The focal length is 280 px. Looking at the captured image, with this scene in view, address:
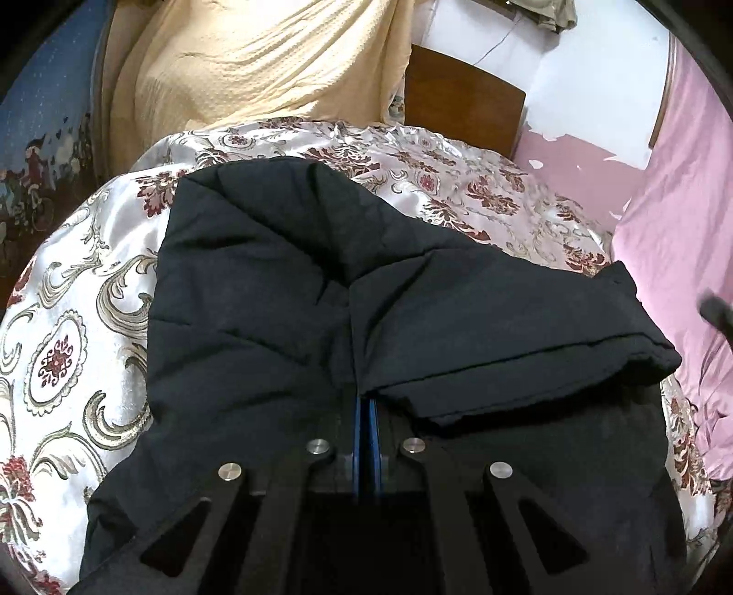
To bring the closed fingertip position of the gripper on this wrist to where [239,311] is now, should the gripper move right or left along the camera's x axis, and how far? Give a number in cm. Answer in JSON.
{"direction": "left", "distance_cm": 5.9}

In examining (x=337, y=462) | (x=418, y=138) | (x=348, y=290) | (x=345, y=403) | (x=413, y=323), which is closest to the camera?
(x=337, y=462)

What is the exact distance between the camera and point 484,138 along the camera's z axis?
120.6 centimetres

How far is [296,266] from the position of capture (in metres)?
0.152

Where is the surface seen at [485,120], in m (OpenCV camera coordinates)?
(0.663, -1.074, 1.132)

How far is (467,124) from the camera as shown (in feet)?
3.769

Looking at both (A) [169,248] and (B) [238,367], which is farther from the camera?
(A) [169,248]

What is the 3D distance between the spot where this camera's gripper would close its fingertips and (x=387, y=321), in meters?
0.036

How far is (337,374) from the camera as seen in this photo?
0.413ft

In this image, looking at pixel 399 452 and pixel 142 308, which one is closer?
pixel 399 452

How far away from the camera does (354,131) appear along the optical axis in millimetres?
850

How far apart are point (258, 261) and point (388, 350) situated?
0.085m

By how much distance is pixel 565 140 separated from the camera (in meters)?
0.905

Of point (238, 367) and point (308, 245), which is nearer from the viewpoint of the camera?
point (238, 367)

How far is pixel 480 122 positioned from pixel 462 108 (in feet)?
0.420

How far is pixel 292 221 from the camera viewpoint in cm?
15.3

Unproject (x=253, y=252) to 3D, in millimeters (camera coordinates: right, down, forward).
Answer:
(-61, -38, 146)

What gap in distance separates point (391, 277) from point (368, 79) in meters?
1.270

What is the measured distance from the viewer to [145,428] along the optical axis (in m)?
0.115

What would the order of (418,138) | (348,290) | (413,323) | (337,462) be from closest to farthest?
(337,462) → (413,323) → (348,290) → (418,138)

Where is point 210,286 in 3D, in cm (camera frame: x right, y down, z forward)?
(-7.9, -1.7, 13.0)

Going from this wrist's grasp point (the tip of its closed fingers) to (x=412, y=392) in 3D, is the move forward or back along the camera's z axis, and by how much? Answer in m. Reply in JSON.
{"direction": "back", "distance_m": 0.033}

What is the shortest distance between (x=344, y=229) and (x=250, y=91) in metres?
0.899

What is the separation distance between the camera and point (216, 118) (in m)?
0.609

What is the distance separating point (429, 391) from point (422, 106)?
148.2 centimetres

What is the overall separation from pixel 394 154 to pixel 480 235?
41.1cm

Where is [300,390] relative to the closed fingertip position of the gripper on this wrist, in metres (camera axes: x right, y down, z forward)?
(-0.026, -0.005, -0.017)
